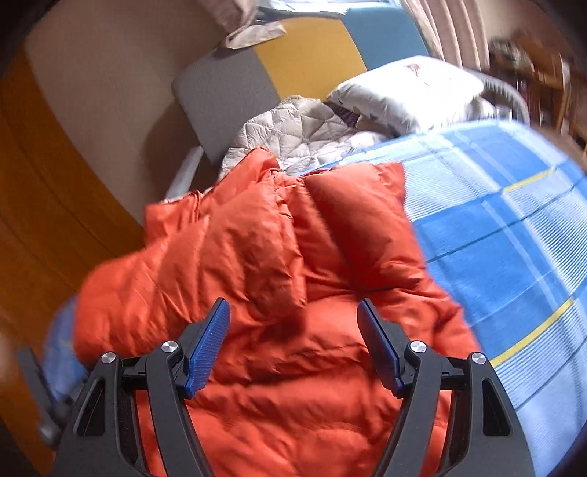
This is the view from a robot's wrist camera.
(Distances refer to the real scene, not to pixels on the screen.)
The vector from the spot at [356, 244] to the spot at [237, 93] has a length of 33 inches.
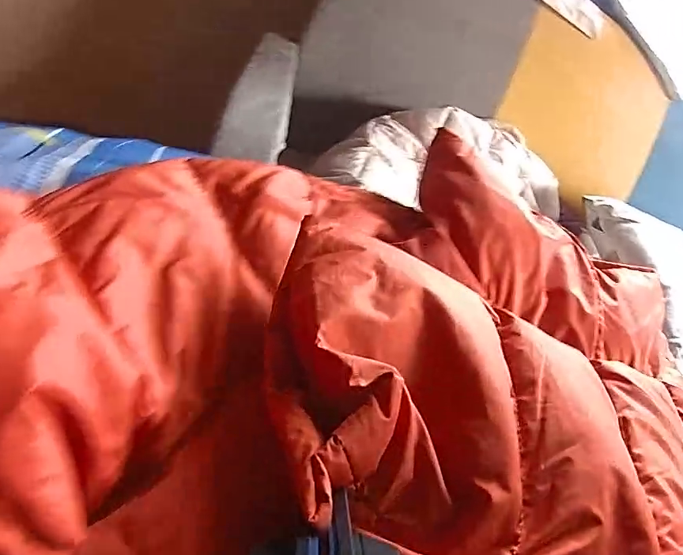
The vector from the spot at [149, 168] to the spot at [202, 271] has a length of 3 inches.
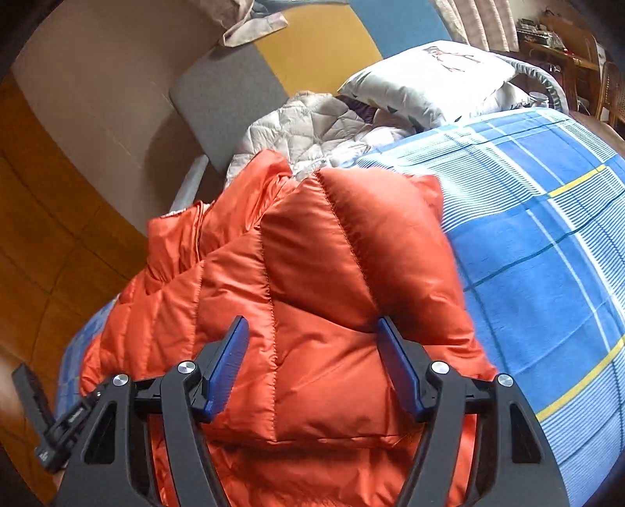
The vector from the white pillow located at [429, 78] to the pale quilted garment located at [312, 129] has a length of 14 inches.
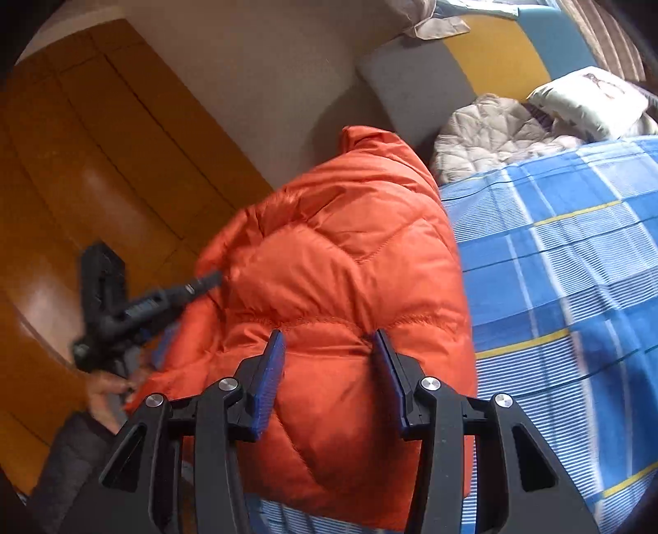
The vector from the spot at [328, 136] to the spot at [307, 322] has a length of 54 inches.
